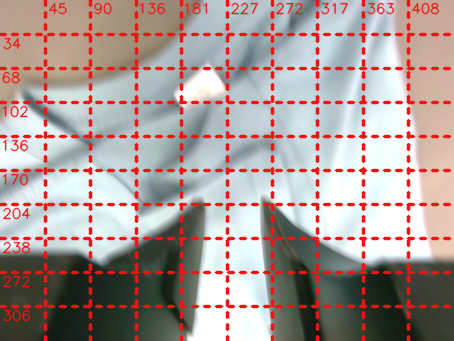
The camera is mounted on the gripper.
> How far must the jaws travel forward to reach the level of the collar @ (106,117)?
around 0.034 metres
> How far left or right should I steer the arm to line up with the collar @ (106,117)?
left 0.068 metres
